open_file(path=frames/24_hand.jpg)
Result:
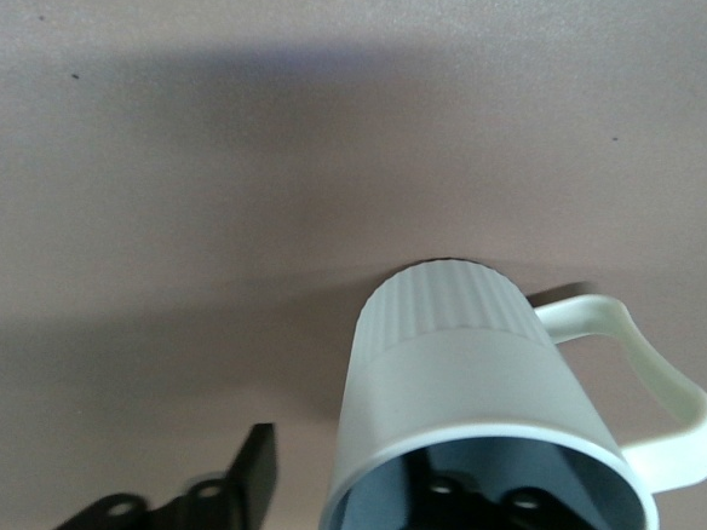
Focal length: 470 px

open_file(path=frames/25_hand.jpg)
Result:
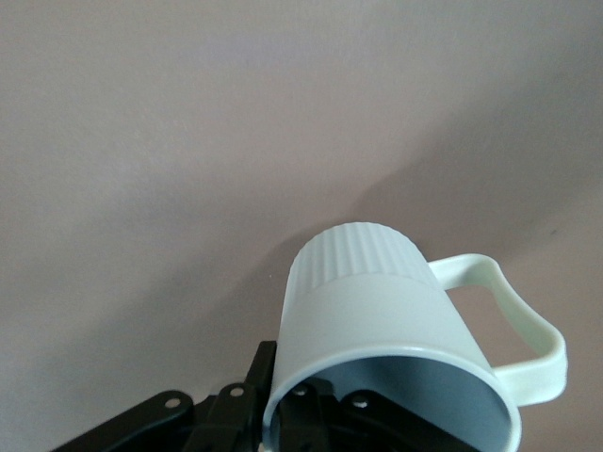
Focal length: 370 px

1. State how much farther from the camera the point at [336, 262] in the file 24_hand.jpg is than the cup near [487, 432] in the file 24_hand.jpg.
I'd say 8.5 cm.
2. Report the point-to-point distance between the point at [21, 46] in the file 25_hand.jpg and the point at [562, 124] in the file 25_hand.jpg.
It comes to 33.0 cm.
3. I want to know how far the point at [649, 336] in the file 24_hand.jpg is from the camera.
It's 19.5 cm away.
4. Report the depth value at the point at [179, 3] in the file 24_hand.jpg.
That's 15.6 cm.
